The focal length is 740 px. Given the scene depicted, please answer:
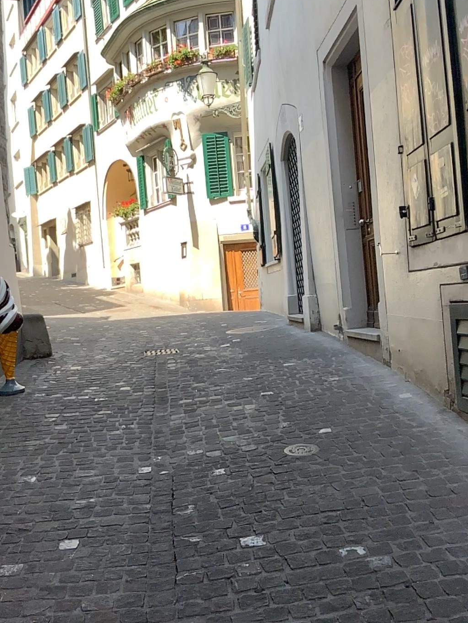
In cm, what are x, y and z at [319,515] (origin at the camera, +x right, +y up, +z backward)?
(36, -87, -312)

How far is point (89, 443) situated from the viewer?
440 centimetres

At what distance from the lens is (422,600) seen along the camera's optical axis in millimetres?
2381

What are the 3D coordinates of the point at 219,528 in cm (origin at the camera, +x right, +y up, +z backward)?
(-6, -92, -309)

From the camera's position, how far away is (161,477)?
3752 millimetres

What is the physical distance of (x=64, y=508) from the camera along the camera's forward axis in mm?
3425

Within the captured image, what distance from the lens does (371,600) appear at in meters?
2.42

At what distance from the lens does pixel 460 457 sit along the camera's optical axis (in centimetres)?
362

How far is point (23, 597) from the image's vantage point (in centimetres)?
262

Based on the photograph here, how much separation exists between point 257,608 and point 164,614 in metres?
0.31

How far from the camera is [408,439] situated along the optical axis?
13.0 ft

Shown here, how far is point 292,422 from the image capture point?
14.8ft

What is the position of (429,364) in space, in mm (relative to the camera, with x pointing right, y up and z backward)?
(1254, -339, -4737)
